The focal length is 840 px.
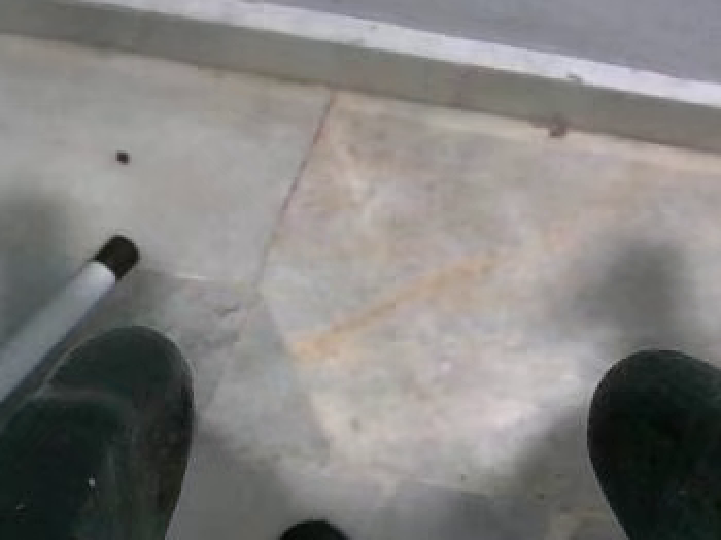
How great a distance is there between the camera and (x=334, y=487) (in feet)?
2.041

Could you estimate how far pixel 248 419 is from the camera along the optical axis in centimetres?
62.9

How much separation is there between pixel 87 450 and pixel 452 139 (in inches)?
24.12

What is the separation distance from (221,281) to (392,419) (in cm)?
16.9

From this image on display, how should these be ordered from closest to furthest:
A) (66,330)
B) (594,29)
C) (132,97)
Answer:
(594,29), (66,330), (132,97)

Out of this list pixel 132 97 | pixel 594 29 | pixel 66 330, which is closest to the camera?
pixel 594 29

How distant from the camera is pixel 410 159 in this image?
2.162 ft

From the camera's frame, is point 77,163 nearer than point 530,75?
No

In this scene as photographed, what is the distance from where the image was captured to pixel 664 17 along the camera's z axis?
1.662 ft

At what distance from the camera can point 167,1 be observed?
0.586 m

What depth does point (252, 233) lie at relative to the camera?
649 millimetres

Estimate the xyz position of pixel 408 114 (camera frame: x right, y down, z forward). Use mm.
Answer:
(37, -123, 663)

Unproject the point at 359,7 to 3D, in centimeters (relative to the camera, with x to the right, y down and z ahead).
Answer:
(-0.1, -17.5, 56.2)

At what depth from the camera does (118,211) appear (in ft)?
2.135

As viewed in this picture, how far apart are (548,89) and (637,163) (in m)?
0.108

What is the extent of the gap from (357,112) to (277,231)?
0.114m

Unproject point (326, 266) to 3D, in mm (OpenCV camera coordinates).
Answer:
(-27, -3, 647)

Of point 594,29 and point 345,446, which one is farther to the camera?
point 345,446

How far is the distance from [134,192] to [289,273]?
138 mm

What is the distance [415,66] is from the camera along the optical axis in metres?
0.608

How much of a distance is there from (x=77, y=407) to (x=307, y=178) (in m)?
0.588

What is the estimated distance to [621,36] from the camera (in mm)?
536

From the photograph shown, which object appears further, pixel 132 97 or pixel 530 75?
pixel 132 97
